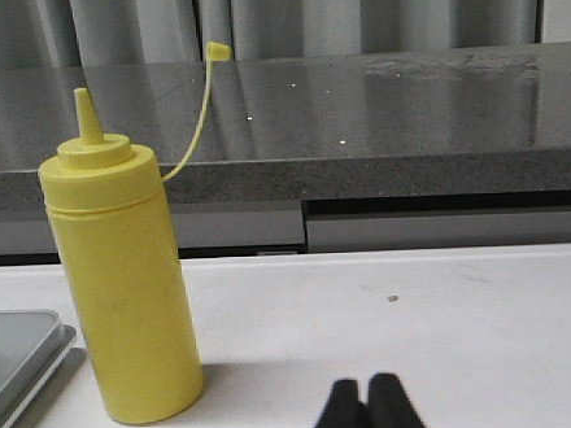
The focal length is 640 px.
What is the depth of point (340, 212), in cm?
62.0
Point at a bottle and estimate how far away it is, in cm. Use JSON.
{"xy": [107, 208], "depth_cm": 31.5}
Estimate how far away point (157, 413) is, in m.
0.378
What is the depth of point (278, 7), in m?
1.135
